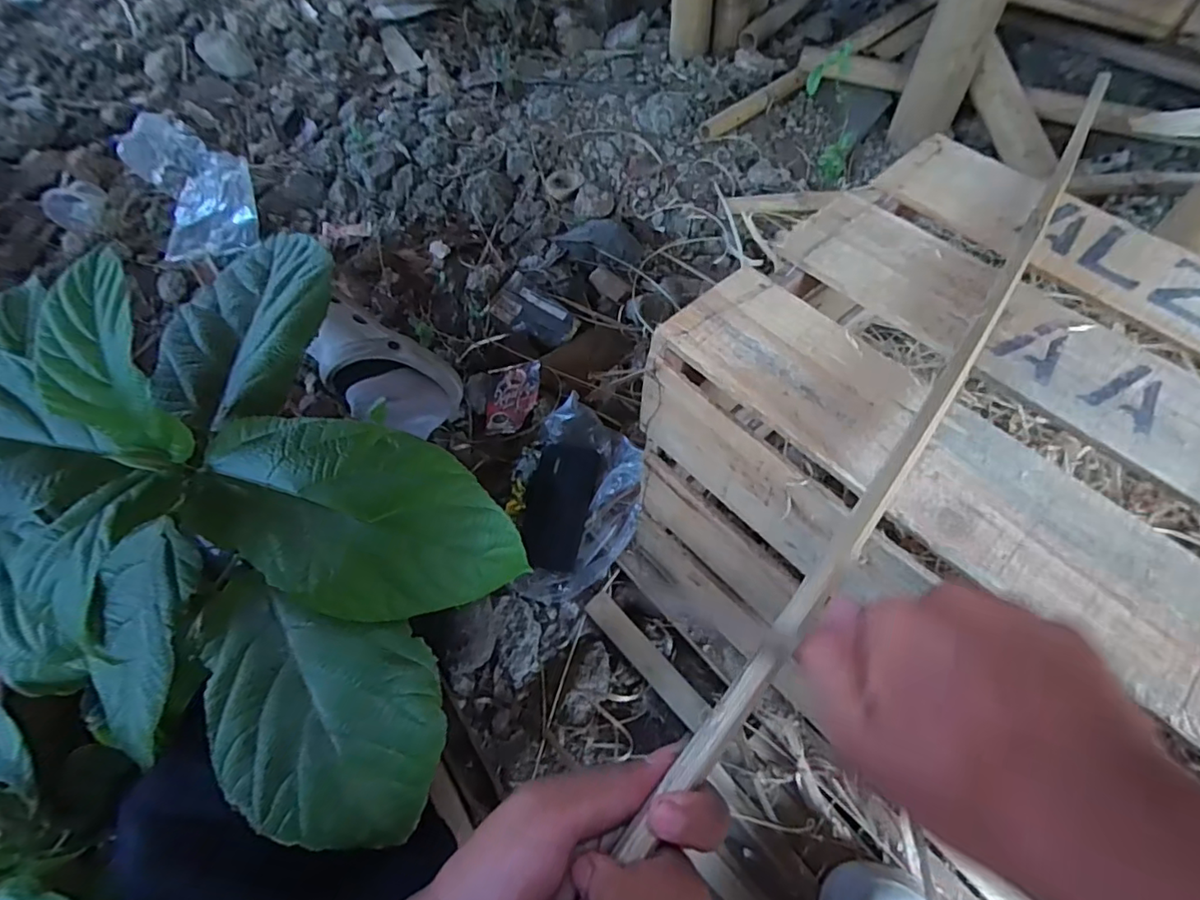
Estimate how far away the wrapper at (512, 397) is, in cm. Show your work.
Edge pixels: (532, 361), (497, 434)
True size: about 11.5 cm
Size in pixels = sqrt((532 - 497)^2 + (434 - 361)^2) = 81 px
Focal length: about 570 px
Distance from the camera = focal length * true size / size in pixels = 570 * 11.5 / 81 = 80.9 cm
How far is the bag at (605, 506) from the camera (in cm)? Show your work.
Edge pixels: (572, 394), (569, 601)
True size: about 25.8 cm
Size in pixels = sqrt((572 - 569)^2 + (601 - 394)^2) = 207 px
Distance from the camera = focal length * true size / size in pixels = 570 * 25.8 / 207 = 71.0 cm
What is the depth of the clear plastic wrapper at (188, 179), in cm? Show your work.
Edge pixels: (149, 112), (217, 259)
True size: about 27.1 cm
Size in pixels = sqrt((217 - 149)^2 + (259 - 112)^2) = 162 px
Distance from the camera = focal length * true size / size in pixels = 570 * 27.1 / 162 = 95.4 cm
